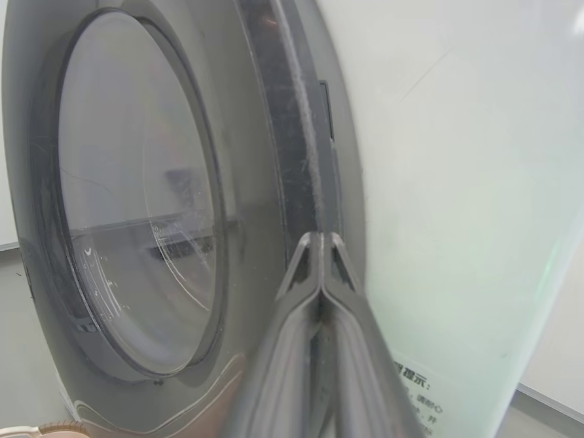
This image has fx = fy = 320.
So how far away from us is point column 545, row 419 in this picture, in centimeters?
63.8 centimeters

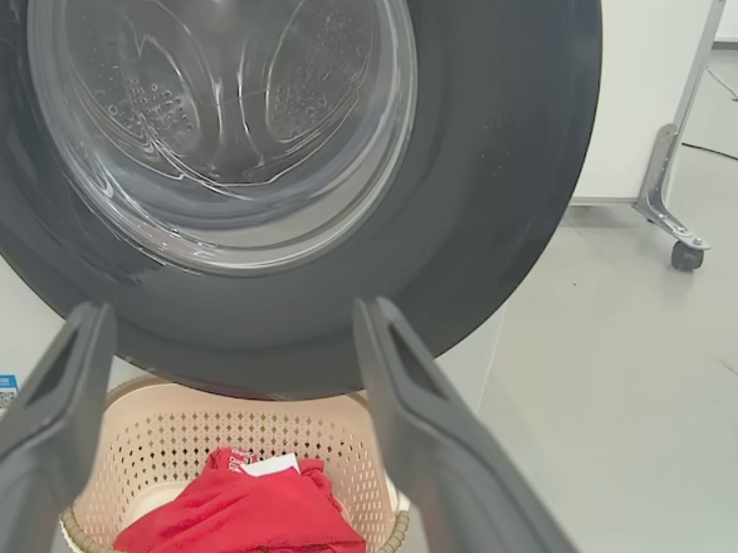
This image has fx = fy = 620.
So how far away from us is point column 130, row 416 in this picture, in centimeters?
57.7 centimeters

